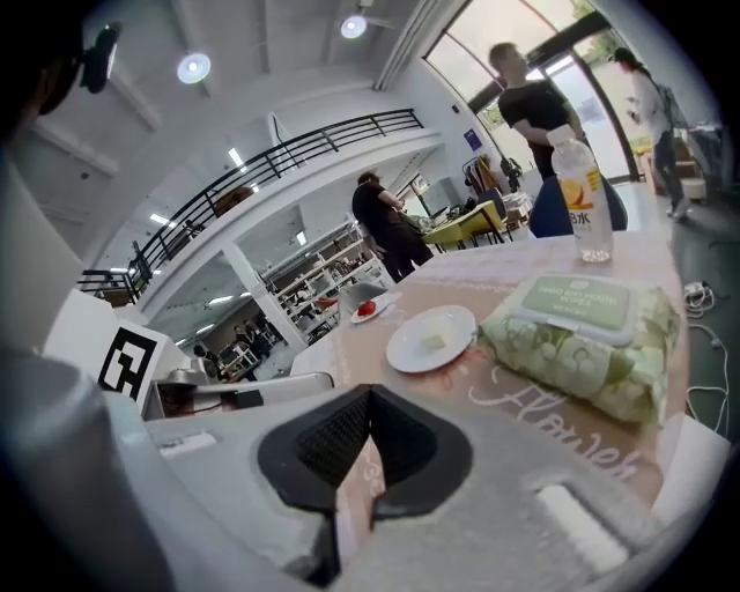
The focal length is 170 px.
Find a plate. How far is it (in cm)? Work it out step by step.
Location: (407, 354)
Edge pixels: (388, 361), (474, 318)
Size in pixels = √((474 - 388)² + (361 - 318)²) = 96 px
Physical size ≈ 14.8 cm
Distance from the camera = focal length × physical size / size in pixels = 170 × 14.8 / 96 = 26.2 cm
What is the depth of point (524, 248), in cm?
31.2
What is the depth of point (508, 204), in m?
2.29
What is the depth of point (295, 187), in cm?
258.5
